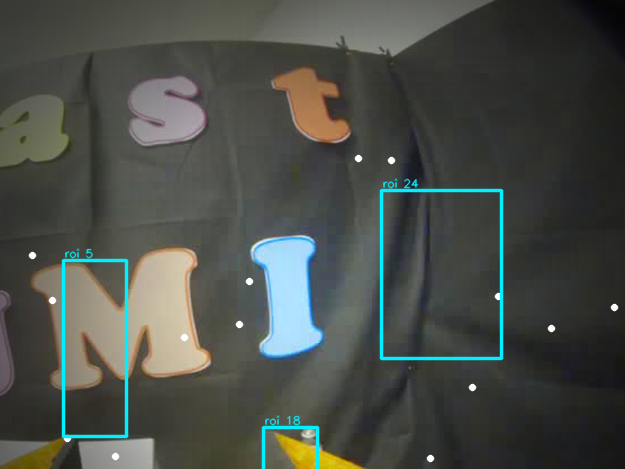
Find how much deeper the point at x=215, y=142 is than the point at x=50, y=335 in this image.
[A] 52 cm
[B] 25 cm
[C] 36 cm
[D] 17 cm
[B] 25 cm
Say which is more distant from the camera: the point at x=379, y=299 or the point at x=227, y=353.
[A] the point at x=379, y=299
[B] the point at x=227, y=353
[A] the point at x=379, y=299
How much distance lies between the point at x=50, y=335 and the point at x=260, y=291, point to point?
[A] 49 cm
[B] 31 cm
[A] 49 cm
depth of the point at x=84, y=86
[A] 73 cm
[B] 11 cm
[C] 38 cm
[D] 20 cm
[A] 73 cm
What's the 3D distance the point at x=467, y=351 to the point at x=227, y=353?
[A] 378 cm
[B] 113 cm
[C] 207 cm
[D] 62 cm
[D] 62 cm
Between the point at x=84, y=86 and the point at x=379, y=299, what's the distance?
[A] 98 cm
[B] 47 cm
[A] 98 cm
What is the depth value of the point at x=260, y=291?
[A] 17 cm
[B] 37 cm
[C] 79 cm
[C] 79 cm
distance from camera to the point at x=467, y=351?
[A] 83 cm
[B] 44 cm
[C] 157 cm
[A] 83 cm
